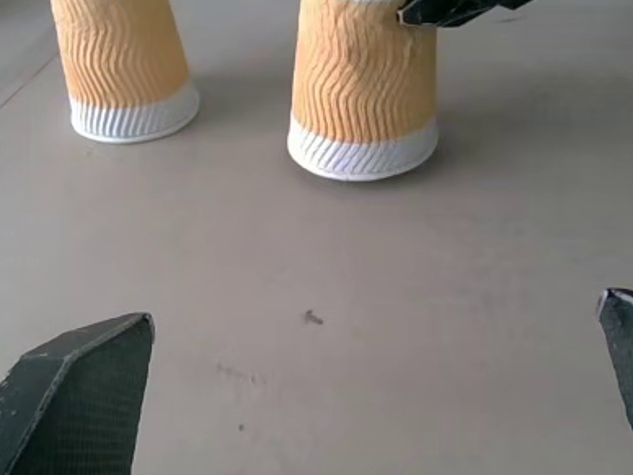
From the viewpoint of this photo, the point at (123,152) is 0.33m away.
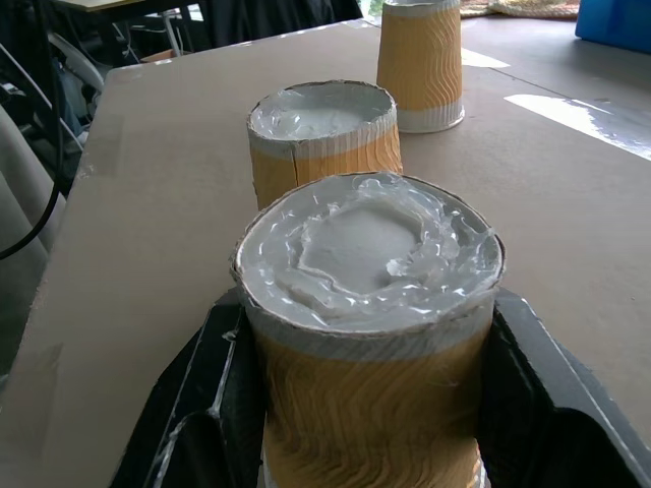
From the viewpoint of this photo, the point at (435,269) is 0.07m away.
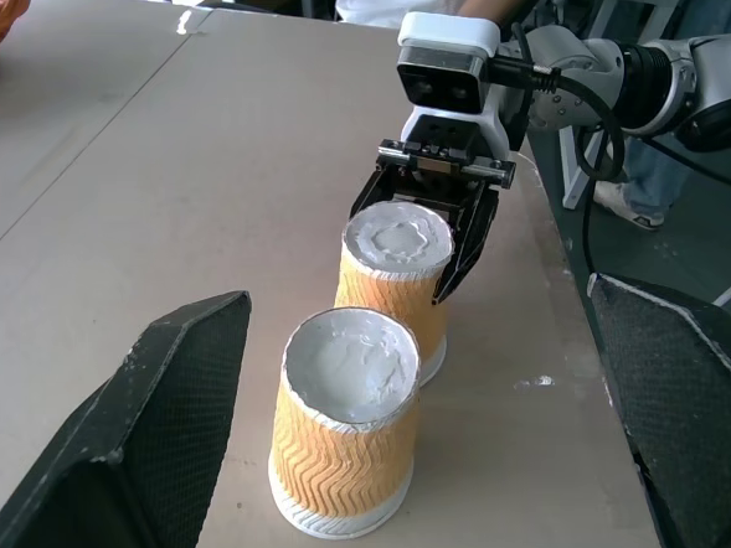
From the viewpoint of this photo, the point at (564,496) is 0.24m away.
